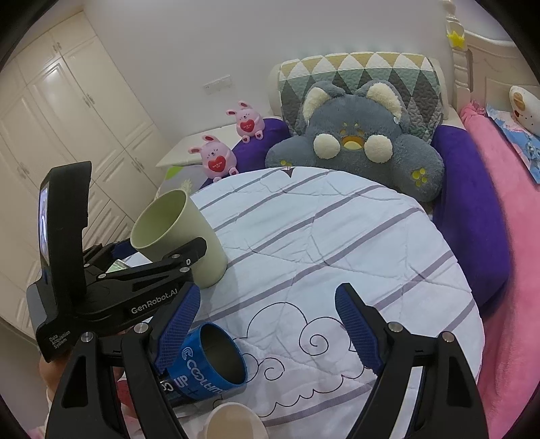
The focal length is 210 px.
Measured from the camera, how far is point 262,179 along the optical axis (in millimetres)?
329

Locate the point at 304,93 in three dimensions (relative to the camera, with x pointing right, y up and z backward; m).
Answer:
(0.154, 0.557, -0.699)

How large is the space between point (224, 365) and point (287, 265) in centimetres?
12.1

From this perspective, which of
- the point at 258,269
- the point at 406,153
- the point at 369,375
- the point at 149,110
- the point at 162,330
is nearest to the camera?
the point at 162,330

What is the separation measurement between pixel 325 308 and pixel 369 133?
1.967 feet

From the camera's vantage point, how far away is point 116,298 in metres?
0.09

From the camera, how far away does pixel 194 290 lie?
110 millimetres

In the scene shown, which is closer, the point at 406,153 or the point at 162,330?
the point at 162,330

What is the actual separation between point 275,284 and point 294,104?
80.0 centimetres

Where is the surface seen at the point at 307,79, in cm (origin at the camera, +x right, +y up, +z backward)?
(16.5, 60.7, -66.3)

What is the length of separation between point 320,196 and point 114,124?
194.5 centimetres

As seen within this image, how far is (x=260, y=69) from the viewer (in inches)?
33.75

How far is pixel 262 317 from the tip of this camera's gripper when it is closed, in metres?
0.08

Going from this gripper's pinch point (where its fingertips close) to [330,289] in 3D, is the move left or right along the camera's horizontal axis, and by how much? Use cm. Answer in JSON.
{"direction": "right", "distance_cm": 5.9}

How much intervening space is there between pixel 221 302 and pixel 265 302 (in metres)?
0.05

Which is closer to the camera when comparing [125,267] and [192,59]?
[125,267]

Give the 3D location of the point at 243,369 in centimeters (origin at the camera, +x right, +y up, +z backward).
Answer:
(-2.1, -12.7, -16.1)

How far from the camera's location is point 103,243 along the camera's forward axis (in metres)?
1.42

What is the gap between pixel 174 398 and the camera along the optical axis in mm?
122

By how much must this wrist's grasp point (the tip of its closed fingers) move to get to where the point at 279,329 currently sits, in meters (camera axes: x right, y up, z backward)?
(0.011, -0.055, -0.051)

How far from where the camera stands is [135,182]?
5.256ft

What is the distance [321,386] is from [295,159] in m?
0.69

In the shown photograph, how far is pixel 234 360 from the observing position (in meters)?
0.17

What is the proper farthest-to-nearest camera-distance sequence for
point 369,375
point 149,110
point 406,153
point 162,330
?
point 149,110
point 406,153
point 369,375
point 162,330

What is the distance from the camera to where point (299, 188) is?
285mm

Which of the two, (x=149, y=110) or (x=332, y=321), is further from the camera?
(x=149, y=110)

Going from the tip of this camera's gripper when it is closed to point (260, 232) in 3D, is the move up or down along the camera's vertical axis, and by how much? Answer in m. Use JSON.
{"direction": "up", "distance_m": 0.035}
